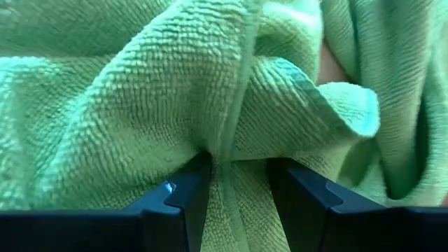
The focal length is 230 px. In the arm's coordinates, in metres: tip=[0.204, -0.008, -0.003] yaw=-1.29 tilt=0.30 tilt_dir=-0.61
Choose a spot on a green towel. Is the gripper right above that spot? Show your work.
Green towel: at (225, 151)
Where the gripper would land: (244, 163)
Error right in the image ≈ -0.013 m
Error up in the image ≈ 0.010 m
Image right, in the arm's axes = (cos(yaw), sin(yaw)) = (cos(-1.29), sin(-1.29)) = (0.277, -0.961)
Image up, in the arm's axes = (-sin(yaw), cos(yaw)) = (0.961, 0.277)
Move = error right × image right + error up × image up = -0.013 × (0.277, -0.961) + 0.010 × (0.961, 0.277) = (0.006, 0.015) m
New position = tip + move = (0.204, -0.008) + (0.006, 0.015) = (0.210, 0.007) m
Distance to move = √(0.006² + 0.015²) = 0.016 m
Lined up (within 0.02 m)? 0.016 < 0.02, so yes
